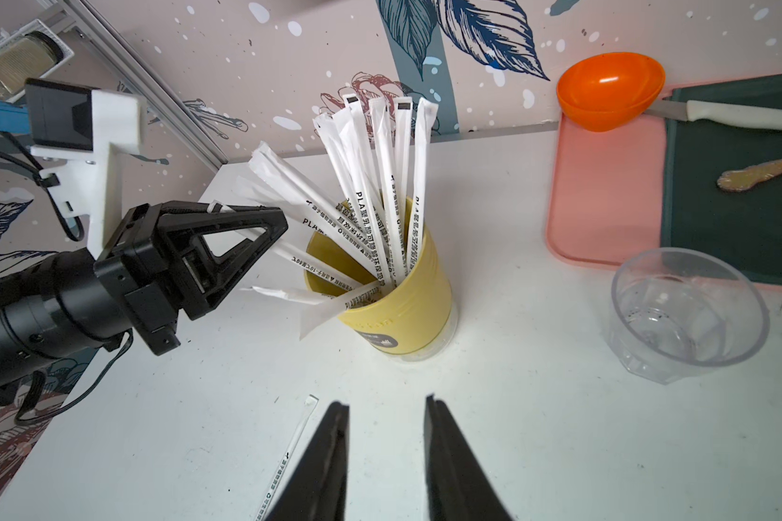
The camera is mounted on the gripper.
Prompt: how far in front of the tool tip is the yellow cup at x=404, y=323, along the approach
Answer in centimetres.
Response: 14.9cm.

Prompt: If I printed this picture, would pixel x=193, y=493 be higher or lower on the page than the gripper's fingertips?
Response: Lower.

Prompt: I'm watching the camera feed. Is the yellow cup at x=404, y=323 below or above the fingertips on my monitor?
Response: Above.

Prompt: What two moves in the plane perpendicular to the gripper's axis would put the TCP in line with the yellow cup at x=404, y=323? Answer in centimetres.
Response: Right 1.7cm, down 9.7cm.

